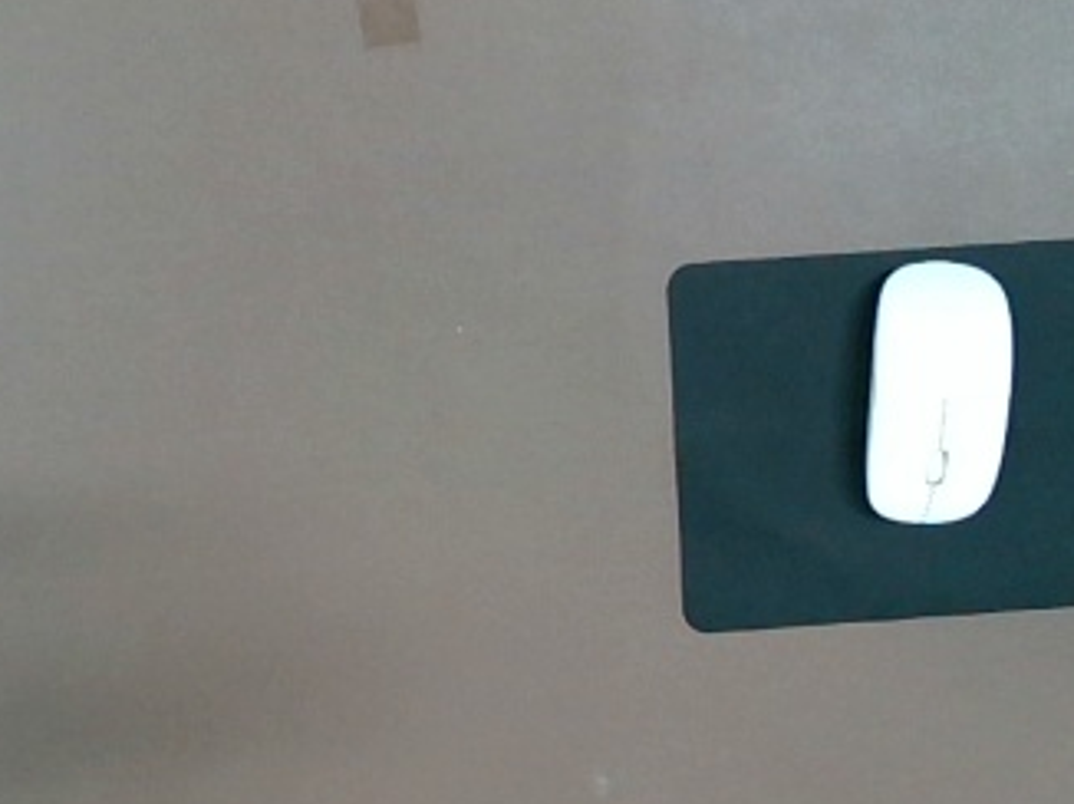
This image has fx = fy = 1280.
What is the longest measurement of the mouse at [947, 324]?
Looks like 11.1 centimetres.
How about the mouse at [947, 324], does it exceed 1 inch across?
Yep.
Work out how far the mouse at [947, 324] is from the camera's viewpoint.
The mouse at [947, 324] sits about 53.4 centimetres away.
